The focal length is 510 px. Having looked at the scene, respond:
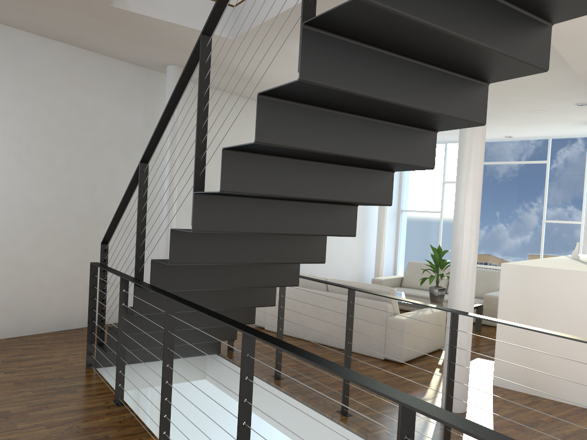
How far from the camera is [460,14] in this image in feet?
5.06

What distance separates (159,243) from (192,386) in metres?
1.70

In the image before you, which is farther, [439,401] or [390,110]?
[439,401]

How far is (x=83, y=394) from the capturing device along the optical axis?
9.54ft

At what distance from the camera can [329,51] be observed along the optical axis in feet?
5.18

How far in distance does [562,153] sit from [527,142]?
52 centimetres

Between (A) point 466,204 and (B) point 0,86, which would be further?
(B) point 0,86

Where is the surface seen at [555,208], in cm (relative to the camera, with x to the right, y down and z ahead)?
(376, -36, 731)

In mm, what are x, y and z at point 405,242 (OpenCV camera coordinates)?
(1936, 151, 8780)

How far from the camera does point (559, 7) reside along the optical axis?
1681mm

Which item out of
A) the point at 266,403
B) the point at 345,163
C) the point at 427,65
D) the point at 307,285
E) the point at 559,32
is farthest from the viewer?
the point at 307,285

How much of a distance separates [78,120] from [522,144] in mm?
6201

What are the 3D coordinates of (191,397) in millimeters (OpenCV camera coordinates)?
(-1086, 1758, 5425)

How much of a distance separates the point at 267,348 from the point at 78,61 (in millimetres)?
2889

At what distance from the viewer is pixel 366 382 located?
119cm

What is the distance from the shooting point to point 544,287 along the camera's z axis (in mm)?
3295

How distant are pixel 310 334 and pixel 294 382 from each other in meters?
1.11

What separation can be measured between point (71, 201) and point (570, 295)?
3.86 m

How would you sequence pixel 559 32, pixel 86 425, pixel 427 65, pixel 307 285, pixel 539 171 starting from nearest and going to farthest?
pixel 427 65 < pixel 86 425 < pixel 559 32 < pixel 307 285 < pixel 539 171

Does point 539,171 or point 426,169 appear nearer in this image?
point 426,169

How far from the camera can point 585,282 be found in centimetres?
315

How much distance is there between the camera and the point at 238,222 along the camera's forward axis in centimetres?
227

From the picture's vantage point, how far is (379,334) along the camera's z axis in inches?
157
